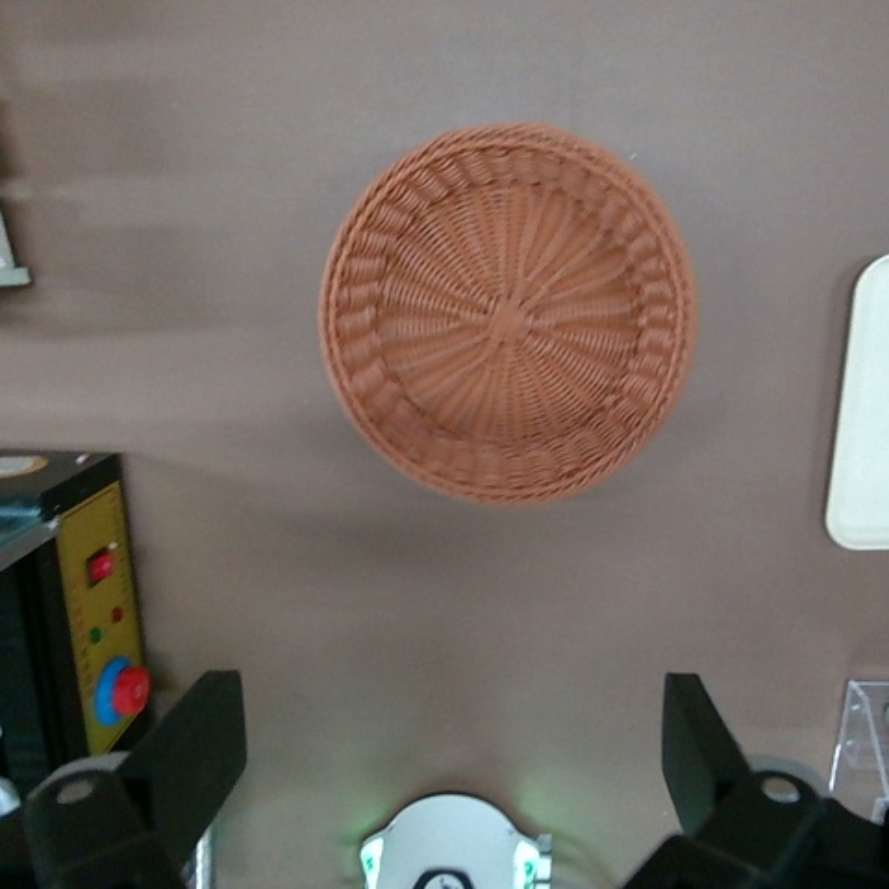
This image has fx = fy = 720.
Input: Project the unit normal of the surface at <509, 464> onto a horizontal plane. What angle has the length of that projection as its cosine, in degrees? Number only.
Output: 41
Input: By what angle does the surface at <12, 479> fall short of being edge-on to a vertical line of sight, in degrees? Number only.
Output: 1
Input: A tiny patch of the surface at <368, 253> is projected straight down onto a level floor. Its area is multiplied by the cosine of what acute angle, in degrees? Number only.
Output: 59
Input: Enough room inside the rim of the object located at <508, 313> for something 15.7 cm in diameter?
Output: yes
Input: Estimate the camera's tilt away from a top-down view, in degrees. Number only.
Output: 16
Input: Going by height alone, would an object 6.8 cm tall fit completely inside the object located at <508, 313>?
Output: no
